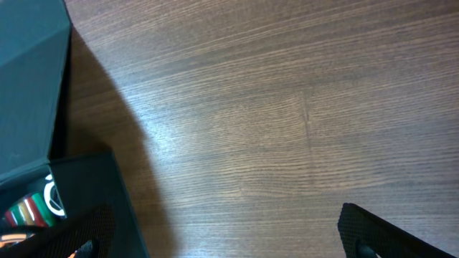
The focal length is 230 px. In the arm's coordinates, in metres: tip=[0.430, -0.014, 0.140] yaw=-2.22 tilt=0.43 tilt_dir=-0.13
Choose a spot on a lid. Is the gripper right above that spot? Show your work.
Lid: at (34, 20)
Going straight down, the gripper lands at: (260, 153)
Error right in the image ~ -0.295 m
Error up in the image ~ 0.162 m
Image right, in the arm's axes = (cos(yaw), sin(yaw)) = (cos(-2.22), sin(-2.22)) = (-0.605, -0.797)
Image up, in the arm's axes = (-sin(yaw), cos(yaw)) = (0.797, -0.605)
Move = error right * image right + error up * image up = -0.295 * (-0.605, -0.797) + 0.162 * (0.797, -0.605) = (0.308, 0.137) m
Target = tip + move = (0.430, -0.014) + (0.308, 0.137) = (0.738, 0.123) m
Distance to move = sqrt(0.308**2 + 0.137**2) = 0.337 m
Lined up (within 0.02 m)? 0.337 >= 0.02, so no
